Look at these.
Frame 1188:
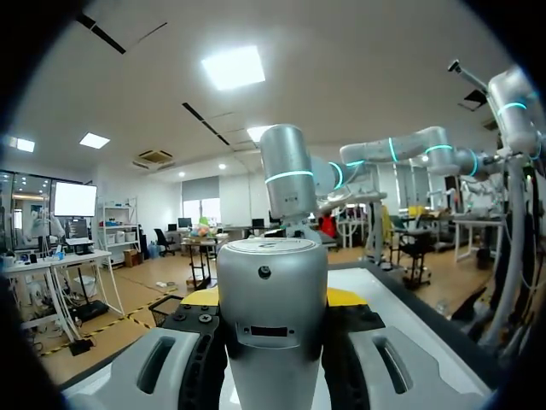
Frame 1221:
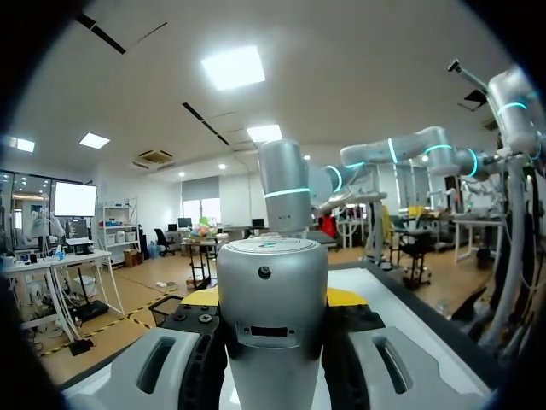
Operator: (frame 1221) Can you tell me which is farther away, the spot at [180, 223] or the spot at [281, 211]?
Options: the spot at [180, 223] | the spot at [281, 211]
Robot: the spot at [180, 223]
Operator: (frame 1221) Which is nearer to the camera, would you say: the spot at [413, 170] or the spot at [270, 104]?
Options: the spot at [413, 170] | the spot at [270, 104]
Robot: the spot at [270, 104]
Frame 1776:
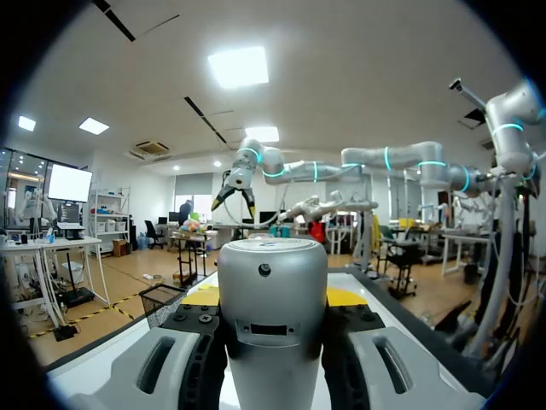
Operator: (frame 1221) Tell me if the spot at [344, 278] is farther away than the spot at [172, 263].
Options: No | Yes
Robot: No
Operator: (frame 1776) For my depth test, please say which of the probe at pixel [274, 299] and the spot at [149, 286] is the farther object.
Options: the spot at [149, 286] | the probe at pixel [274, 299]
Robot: the spot at [149, 286]
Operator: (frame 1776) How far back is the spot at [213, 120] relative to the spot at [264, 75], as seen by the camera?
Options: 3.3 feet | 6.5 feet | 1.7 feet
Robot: 3.3 feet
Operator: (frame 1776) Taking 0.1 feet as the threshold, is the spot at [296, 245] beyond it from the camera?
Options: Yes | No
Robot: Yes
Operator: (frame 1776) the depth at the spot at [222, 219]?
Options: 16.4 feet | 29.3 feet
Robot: 16.4 feet
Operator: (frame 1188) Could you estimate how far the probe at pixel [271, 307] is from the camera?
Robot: 0.2 feet
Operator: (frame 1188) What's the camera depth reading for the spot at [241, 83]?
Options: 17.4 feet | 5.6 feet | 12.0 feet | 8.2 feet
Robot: 5.6 feet
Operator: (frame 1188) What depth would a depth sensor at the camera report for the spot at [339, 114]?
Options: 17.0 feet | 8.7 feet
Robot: 8.7 feet
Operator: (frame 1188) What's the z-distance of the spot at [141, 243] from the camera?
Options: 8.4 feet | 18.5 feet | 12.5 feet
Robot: 12.5 feet
